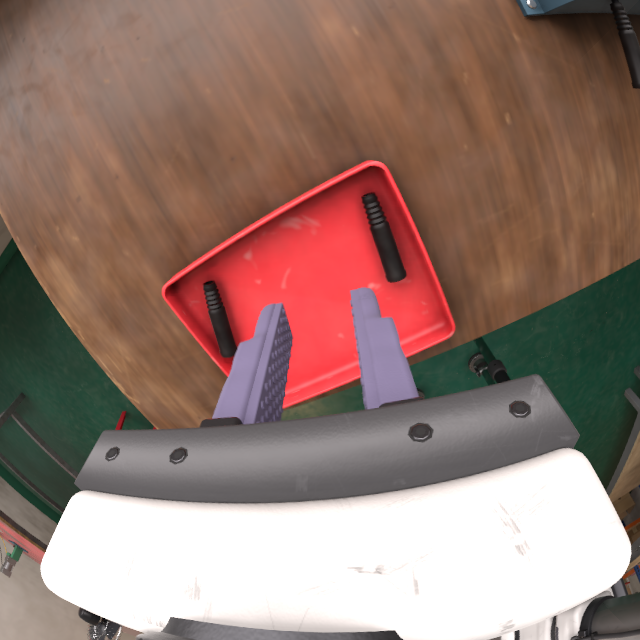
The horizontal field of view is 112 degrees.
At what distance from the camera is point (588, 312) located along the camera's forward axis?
1.106 metres

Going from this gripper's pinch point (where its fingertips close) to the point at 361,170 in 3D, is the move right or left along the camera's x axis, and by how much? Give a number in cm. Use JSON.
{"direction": "right", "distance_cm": 2.6}

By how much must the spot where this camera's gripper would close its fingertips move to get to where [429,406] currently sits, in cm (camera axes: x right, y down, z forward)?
(2.2, 2.0, -9.1)

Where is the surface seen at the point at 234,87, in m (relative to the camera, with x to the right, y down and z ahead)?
(-0.058, -0.159, 0.180)

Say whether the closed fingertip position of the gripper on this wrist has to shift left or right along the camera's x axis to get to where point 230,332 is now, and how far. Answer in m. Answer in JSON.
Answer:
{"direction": "left", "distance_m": 0.073}

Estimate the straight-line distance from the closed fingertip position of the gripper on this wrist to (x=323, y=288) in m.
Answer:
0.101

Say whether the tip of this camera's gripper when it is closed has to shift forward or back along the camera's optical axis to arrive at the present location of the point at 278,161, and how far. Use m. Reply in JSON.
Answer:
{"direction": "forward", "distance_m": 0.055}

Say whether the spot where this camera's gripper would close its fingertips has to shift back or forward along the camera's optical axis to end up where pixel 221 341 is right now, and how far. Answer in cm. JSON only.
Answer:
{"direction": "forward", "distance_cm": 10.7}

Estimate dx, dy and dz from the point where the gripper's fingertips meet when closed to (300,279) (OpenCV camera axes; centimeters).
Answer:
(-1.5, -2.8, 9.5)

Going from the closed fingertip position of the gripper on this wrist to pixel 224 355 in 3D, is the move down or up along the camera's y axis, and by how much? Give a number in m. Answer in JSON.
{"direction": "down", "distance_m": 0.032}

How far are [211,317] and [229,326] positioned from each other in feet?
0.057

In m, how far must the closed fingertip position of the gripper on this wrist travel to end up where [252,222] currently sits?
0.115

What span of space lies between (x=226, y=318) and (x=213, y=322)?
11 millimetres

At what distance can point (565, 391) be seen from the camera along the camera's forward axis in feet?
4.370

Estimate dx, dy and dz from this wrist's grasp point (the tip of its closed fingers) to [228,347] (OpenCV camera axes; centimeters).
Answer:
(-7.6, 2.5, 11.1)

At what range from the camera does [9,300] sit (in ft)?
3.662

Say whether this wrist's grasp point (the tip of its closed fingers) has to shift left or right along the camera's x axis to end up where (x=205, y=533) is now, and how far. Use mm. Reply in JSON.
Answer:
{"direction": "left", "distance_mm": 19}

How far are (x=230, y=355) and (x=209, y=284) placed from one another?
6.3cm

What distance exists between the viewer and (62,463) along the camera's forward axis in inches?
59.79

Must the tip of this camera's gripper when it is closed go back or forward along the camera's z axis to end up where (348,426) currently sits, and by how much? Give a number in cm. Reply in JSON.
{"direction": "back", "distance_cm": 9.1}
